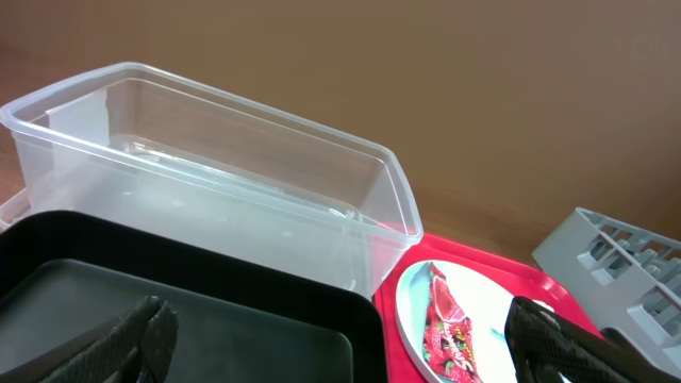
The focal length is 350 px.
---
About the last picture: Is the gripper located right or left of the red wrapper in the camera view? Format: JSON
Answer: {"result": "left"}
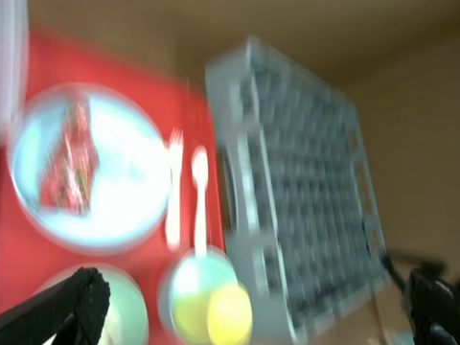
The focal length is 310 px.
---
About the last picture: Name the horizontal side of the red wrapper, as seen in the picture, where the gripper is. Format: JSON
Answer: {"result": "right"}
